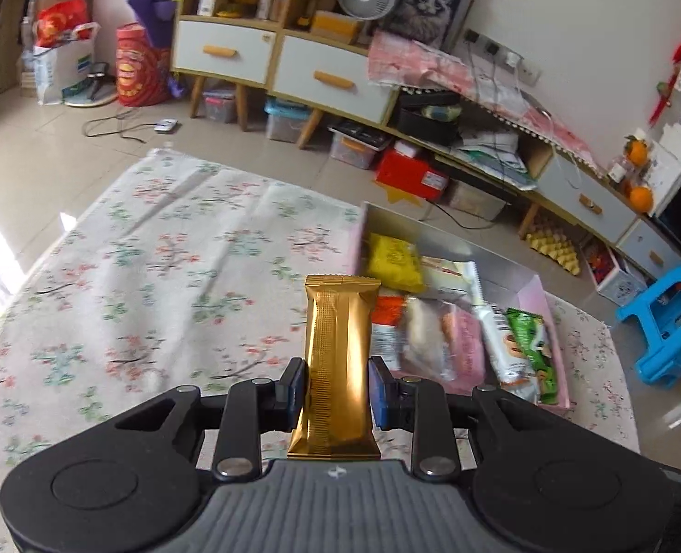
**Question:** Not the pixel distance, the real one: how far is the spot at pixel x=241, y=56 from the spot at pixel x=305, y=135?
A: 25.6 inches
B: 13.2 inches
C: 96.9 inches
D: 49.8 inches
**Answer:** B: 13.2 inches

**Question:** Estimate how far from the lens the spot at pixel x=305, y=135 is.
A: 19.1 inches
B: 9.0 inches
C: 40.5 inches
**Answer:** C: 40.5 inches

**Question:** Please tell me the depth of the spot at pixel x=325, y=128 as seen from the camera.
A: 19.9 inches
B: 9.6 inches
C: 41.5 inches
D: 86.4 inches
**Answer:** C: 41.5 inches

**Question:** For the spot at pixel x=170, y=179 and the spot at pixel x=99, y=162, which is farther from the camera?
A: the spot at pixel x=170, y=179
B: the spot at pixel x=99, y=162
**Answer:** B: the spot at pixel x=99, y=162

